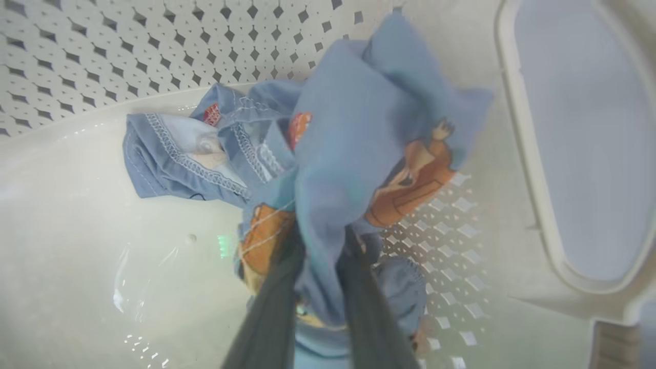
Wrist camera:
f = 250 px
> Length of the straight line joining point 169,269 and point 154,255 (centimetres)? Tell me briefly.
Approximately 1.8 cm.
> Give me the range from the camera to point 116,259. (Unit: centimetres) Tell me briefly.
20.3 cm, roughly.
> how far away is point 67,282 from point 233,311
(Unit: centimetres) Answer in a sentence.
My estimate is 13.3 cm.
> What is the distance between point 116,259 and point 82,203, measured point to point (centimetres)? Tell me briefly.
Best guess: 5.3 cm.
